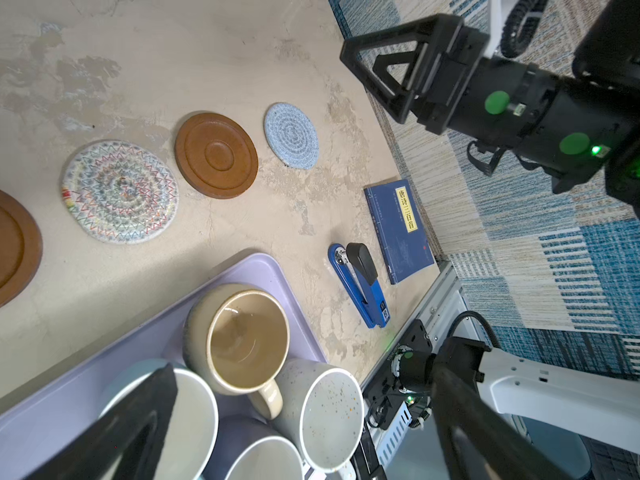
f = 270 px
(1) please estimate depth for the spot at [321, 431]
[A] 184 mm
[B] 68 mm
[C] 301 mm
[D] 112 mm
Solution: [C]
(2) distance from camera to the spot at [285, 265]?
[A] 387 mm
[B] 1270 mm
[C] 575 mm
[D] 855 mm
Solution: [A]
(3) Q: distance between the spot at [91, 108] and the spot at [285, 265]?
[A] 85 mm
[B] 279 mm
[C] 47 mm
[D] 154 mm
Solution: [B]
